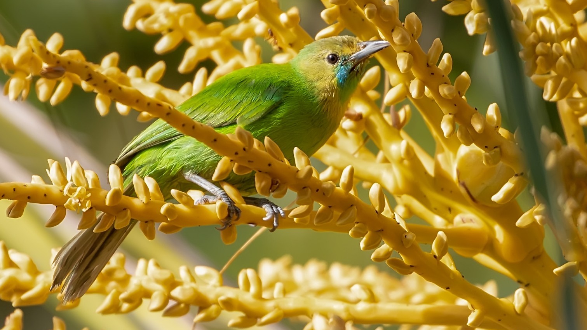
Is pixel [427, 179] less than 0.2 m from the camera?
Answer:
No
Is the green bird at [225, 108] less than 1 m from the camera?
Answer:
Yes
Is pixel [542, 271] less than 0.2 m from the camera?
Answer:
No
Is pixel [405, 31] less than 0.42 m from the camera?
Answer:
Yes
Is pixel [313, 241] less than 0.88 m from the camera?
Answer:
Yes
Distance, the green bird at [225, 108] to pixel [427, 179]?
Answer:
Close to 14.6 cm.
